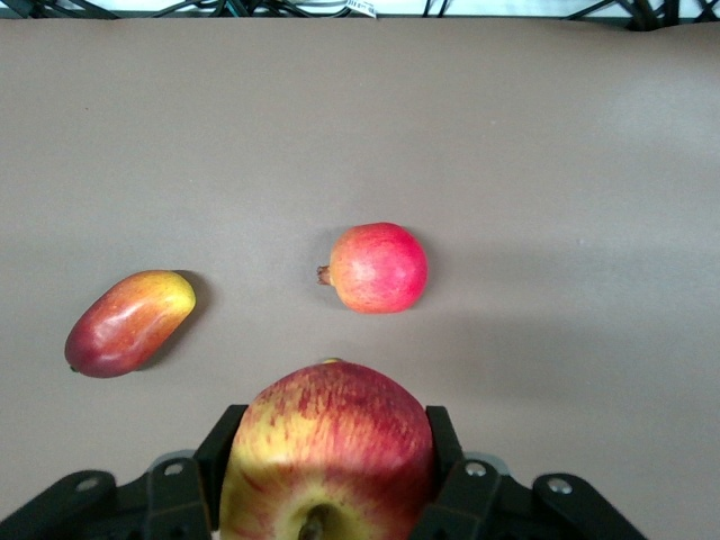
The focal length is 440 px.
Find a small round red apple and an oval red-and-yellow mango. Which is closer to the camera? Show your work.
Small round red apple: at (332, 446), depth ≈ 11.9 cm
Oval red-and-yellow mango: at (127, 322), depth ≈ 34.9 cm
Compare the depths: 11.9 < 34.9
Answer: small round red apple
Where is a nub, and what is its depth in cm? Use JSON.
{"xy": [324, 275], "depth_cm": 35.0}
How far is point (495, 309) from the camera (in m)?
0.382
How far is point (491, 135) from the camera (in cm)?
37.8
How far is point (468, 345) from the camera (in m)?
0.385
